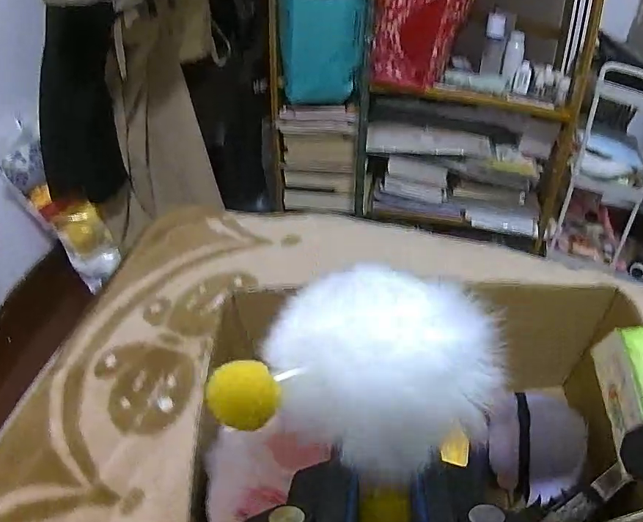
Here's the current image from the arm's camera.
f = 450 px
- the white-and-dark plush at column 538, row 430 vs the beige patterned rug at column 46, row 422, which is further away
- The beige patterned rug
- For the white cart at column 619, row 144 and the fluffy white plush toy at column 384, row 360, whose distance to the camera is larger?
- The white cart
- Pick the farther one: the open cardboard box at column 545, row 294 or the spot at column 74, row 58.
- The spot at column 74, row 58
